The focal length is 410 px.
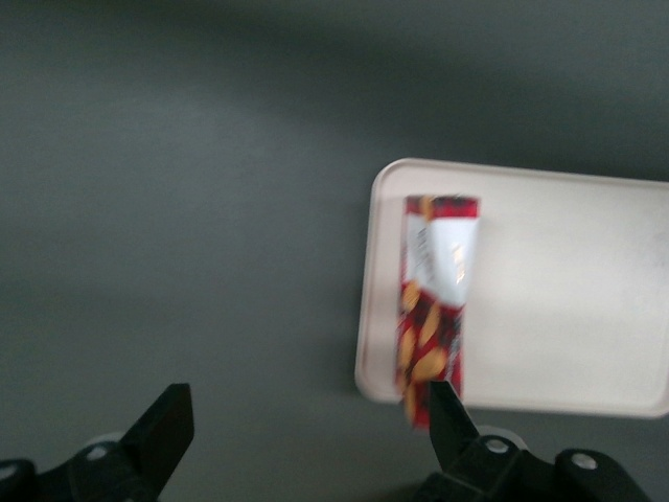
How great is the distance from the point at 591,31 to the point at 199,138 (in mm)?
421

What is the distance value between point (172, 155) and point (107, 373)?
0.251 meters

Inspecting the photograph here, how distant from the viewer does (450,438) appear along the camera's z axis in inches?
4.66

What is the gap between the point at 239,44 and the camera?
409 millimetres

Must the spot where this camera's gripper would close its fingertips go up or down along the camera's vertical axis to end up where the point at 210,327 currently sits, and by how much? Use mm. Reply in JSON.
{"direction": "down", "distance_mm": 26}

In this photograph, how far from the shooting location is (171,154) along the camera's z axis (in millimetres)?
419

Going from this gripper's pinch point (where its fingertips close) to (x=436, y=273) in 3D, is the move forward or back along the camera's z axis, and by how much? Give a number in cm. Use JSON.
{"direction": "forward", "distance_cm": 19.6}

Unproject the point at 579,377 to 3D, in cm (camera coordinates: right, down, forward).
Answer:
(27.7, 13.8, 46.1)

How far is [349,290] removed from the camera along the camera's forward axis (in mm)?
443

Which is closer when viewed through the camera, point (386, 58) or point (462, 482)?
point (462, 482)

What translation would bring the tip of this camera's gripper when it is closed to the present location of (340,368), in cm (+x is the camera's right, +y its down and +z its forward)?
(1.5, 7.3, 29.1)

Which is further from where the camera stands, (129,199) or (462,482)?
(129,199)

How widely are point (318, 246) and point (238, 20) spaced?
24.2 cm

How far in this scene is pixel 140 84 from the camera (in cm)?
41.0

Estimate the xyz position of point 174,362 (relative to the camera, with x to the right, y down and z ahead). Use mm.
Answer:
(-181, 117, 447)

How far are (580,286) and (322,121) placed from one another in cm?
33.5

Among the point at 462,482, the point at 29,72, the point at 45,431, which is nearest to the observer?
the point at 462,482

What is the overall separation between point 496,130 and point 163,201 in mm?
358

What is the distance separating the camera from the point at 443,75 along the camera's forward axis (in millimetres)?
419

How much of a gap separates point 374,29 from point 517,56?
5.97 inches

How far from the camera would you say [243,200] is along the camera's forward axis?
427 millimetres

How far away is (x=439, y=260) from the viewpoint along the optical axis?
350mm

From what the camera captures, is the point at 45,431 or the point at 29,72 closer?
the point at 29,72

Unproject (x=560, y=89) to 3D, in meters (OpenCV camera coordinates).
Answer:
(0.235, -0.176, 0.424)

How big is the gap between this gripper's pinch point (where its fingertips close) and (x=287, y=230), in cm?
28.4

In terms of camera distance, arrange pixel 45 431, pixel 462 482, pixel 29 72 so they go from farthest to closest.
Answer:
pixel 45 431 > pixel 29 72 > pixel 462 482

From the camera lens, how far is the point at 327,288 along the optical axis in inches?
17.41
